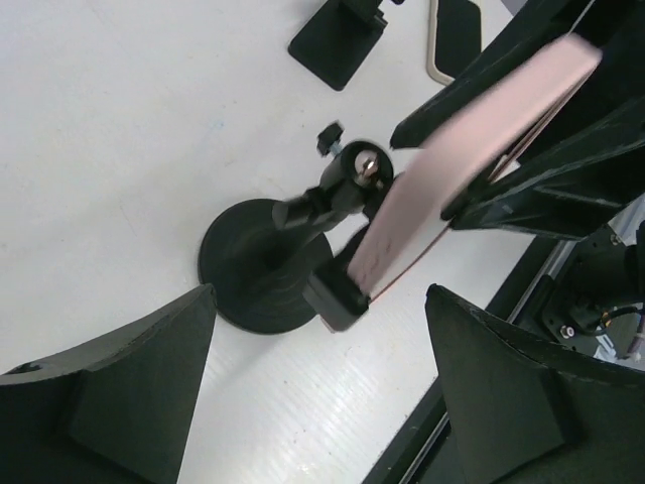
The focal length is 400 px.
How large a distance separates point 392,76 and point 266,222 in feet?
0.80

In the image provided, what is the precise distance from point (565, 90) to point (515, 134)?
22 millimetres

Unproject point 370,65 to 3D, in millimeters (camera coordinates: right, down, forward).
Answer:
(50, -202, 434)

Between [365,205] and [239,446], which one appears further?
[239,446]

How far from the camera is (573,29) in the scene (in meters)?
0.17

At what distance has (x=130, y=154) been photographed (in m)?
0.31

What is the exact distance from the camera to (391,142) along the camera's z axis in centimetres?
20.0

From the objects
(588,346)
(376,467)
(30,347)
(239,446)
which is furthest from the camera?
(588,346)

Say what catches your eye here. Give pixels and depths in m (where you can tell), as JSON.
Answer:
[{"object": "clamp", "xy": [338, 292]}, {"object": "phone", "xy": [474, 151], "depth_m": 0.098}]

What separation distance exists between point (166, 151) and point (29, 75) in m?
0.11

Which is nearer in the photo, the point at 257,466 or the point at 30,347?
the point at 30,347

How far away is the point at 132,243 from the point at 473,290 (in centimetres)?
32.1

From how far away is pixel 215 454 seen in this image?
0.28 metres

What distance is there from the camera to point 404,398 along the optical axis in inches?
13.62

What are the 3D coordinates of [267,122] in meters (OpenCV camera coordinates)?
(-0.053, -0.116, 0.365)

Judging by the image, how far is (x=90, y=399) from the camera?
0.07 meters

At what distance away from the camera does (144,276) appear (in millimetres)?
290

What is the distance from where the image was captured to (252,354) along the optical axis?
30.6 cm
